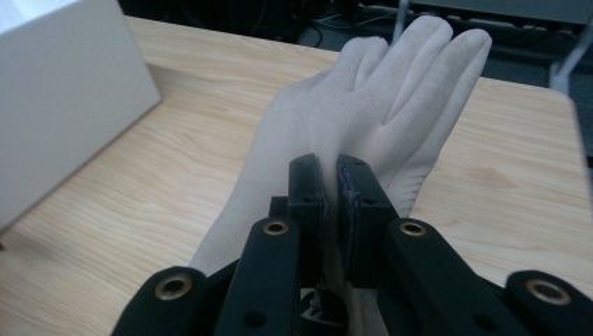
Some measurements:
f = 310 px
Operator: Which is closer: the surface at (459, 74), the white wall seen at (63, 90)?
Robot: The surface at (459, 74).
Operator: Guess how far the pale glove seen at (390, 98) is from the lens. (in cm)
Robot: The pale glove seen at (390, 98) sits about 12.9 cm away.
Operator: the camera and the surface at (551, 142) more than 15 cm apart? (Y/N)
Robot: Y
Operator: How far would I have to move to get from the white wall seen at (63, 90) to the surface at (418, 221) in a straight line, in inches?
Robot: They're about 13.8 in apart.
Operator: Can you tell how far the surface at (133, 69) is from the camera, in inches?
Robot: It's roughly 14.1 in from the lens.
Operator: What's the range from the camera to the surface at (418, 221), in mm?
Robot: It's about 72 mm away.
